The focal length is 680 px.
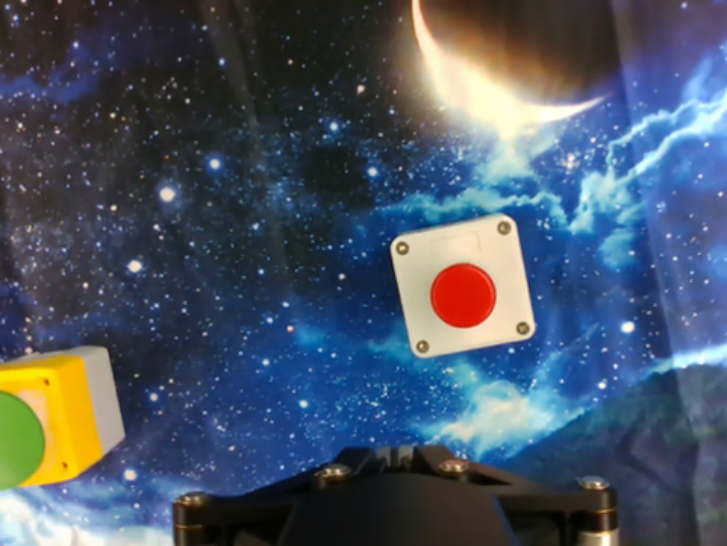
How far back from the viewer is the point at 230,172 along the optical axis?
45.9 centimetres

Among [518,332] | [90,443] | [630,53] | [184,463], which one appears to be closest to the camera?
[518,332]

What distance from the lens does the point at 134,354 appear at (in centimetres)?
48.2

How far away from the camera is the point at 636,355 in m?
0.440

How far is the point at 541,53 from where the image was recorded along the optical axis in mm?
424

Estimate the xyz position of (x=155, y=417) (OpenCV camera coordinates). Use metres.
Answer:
(-0.145, 0.101, 0.486)

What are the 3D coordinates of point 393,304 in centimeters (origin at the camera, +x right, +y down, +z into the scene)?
(2.0, 2.1, 45.6)

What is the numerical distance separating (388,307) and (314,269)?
0.056 m

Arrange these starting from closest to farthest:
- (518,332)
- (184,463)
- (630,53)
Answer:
(518,332)
(630,53)
(184,463)

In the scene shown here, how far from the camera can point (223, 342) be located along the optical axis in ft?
1.553

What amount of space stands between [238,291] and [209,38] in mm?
165

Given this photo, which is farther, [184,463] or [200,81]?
[184,463]

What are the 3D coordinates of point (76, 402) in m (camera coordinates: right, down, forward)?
(-0.179, 0.081, 0.438)

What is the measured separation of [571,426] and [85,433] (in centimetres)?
31.5

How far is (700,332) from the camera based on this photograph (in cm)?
43.3

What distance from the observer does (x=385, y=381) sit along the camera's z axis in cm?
46.3

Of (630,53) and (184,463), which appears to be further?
(184,463)

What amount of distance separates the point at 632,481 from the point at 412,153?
0.862 feet

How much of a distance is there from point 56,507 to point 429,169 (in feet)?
1.169

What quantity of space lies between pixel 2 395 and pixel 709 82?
18.15 inches

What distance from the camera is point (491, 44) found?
0.428m

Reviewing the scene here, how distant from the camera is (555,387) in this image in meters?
0.449

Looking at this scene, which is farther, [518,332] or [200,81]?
[200,81]
